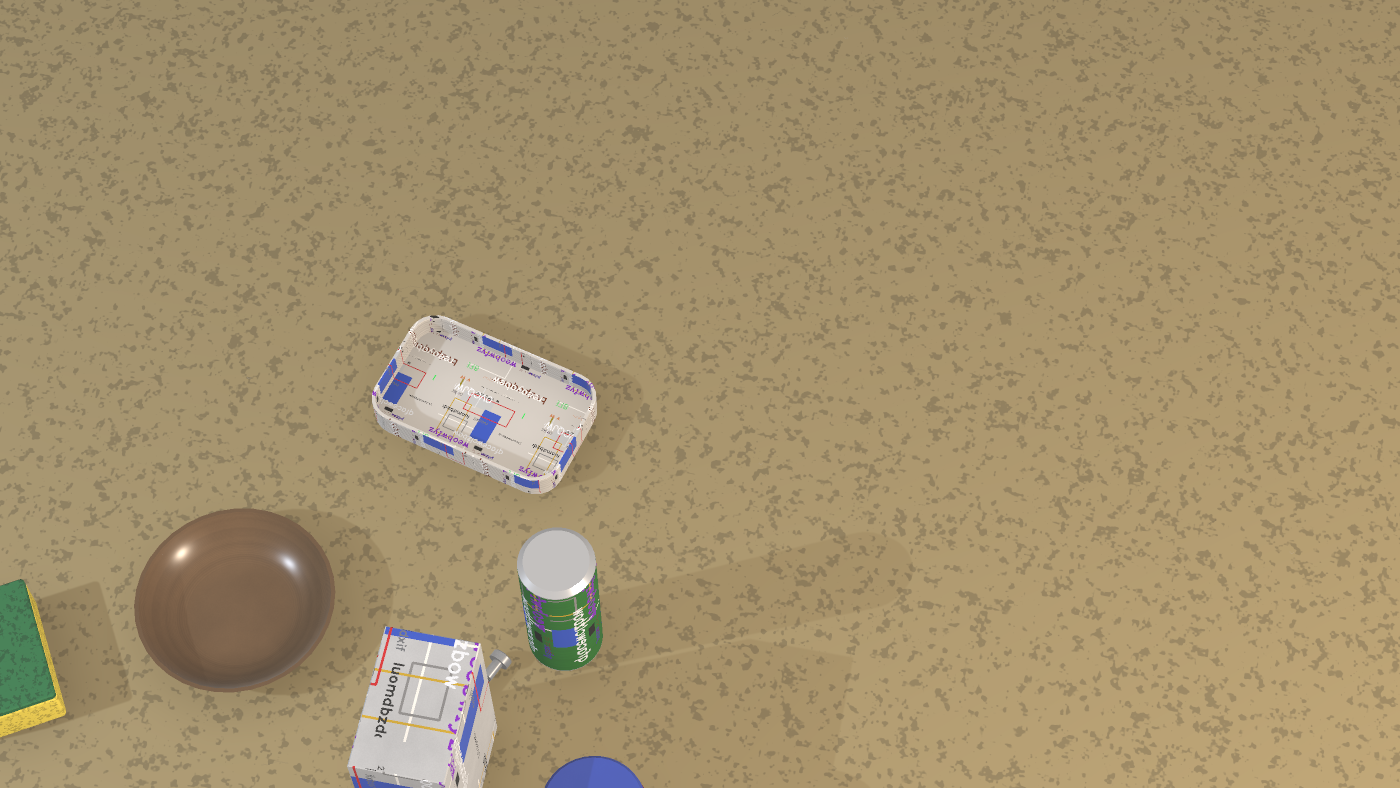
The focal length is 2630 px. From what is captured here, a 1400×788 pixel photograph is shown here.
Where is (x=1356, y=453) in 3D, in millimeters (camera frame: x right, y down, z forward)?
(486, 44, 1944)

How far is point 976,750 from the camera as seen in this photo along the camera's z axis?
6.024 ft

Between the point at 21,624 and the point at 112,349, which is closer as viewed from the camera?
the point at 21,624

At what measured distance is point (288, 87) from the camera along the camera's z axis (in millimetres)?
2103

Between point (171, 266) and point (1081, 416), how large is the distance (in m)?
0.704

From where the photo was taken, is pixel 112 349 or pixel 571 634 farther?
pixel 112 349

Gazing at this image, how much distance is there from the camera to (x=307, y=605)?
1.881m

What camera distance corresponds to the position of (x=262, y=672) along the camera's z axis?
6.079ft

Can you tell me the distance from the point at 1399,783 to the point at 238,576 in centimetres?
83.4

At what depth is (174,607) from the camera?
1.882m

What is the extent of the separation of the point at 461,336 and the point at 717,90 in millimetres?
300

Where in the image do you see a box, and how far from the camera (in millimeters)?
[424,715], 1687 millimeters

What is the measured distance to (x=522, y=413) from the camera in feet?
6.429

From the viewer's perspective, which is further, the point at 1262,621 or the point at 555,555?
the point at 1262,621

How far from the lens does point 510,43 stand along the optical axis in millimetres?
2122

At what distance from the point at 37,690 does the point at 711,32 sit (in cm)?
75.0

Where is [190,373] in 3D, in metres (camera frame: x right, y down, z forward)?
(-0.384, -0.015, 1.980)

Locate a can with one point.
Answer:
[560,598]

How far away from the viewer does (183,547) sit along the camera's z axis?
1.892 metres
